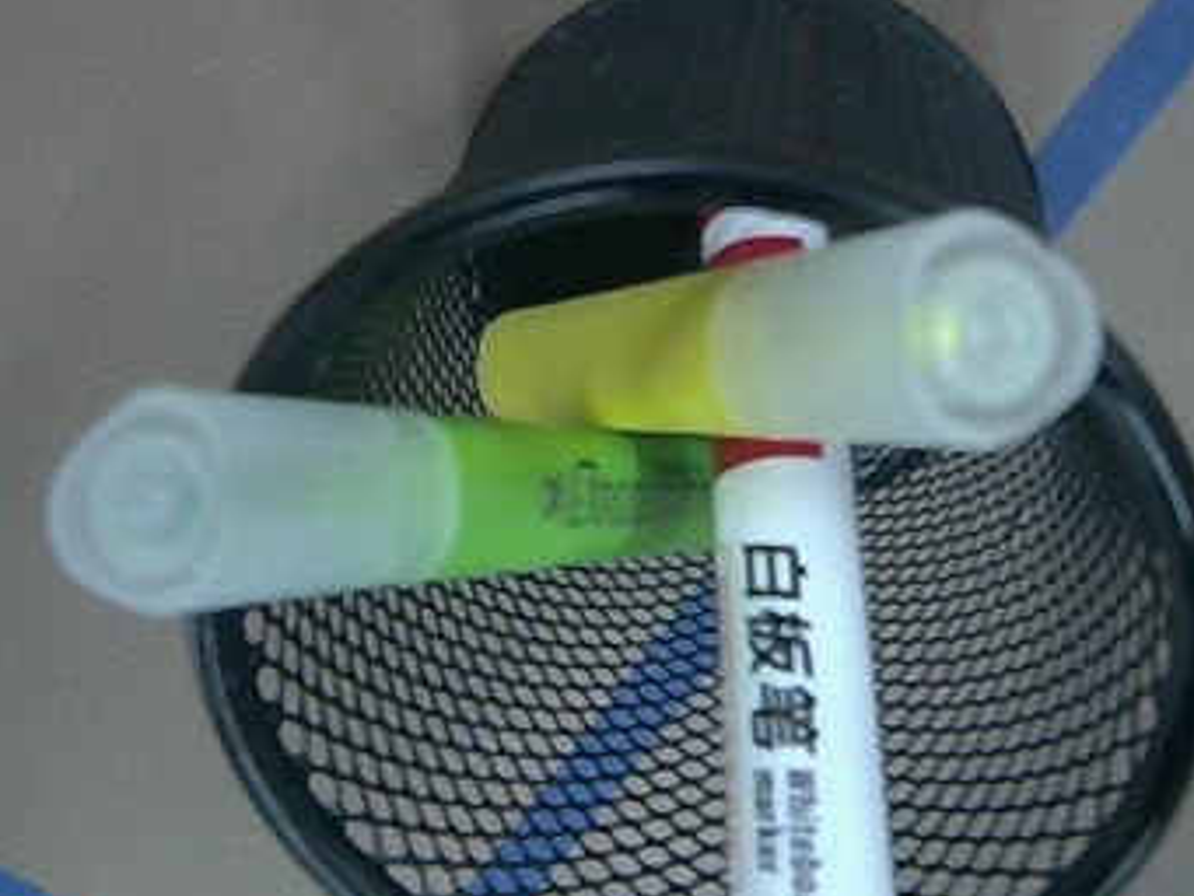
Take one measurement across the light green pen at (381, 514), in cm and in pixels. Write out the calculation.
Physical span ~ 1.5 cm
Opposite edges: (381, 407), (381, 586)
Span in the image = 586 - 407 = 179 px
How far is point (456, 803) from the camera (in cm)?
19.5
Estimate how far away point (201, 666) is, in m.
0.145
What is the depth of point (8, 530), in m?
0.256
